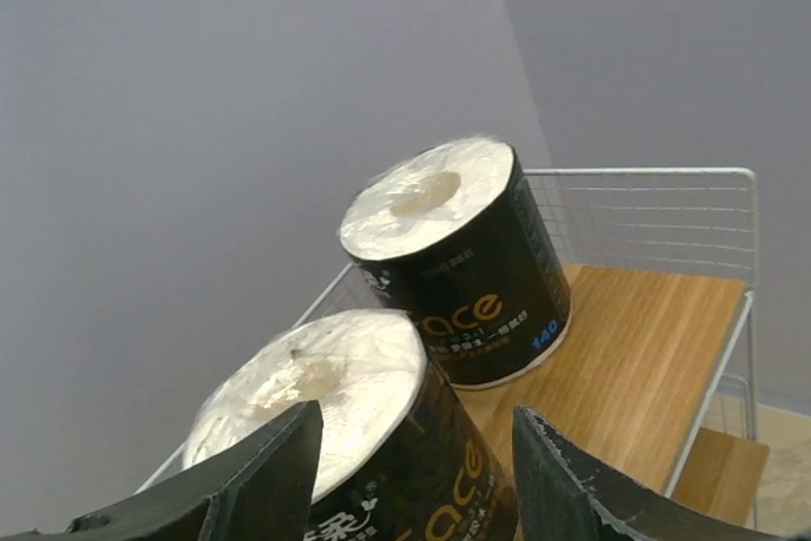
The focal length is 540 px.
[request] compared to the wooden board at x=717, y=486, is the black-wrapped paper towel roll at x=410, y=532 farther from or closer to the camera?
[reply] closer
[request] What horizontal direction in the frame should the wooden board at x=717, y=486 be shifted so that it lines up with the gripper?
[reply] left
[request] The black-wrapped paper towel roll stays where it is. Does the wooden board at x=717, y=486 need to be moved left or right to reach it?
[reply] left
